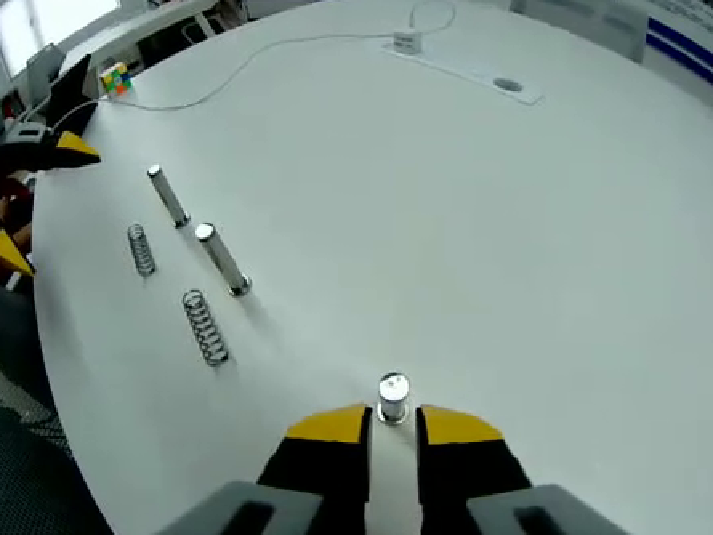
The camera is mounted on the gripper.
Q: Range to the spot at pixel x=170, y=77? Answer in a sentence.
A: Seen from the camera, the spot at pixel x=170, y=77 lies at a depth of 490 millimetres.
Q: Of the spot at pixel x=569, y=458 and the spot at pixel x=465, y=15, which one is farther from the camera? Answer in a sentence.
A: Measured from the camera, the farther of the spot at pixel x=465, y=15 and the spot at pixel x=569, y=458 is the spot at pixel x=465, y=15.
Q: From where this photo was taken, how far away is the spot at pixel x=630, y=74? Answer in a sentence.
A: From the lens, the spot at pixel x=630, y=74 is about 456 millimetres away.
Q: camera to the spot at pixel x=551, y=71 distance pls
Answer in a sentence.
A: From the viewpoint of this photo, the spot at pixel x=551, y=71 is 413 millimetres away.
